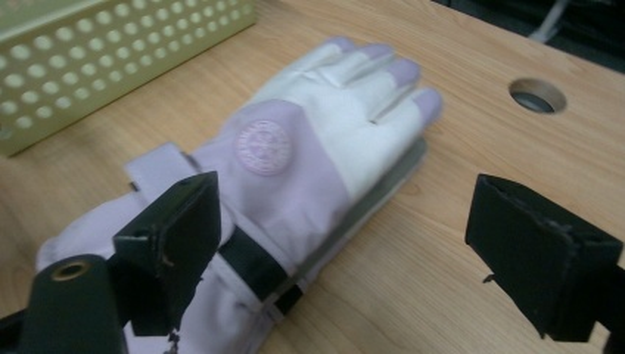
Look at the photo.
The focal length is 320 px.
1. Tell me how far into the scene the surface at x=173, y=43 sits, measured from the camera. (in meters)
0.297 meters
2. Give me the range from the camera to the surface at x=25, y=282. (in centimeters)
19.7 centimeters
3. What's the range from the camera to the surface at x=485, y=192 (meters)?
0.085 meters
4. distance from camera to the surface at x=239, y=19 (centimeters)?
34.0 centimeters
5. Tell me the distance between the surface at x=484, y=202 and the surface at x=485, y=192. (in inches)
0.1 inches
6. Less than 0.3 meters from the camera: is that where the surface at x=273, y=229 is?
yes
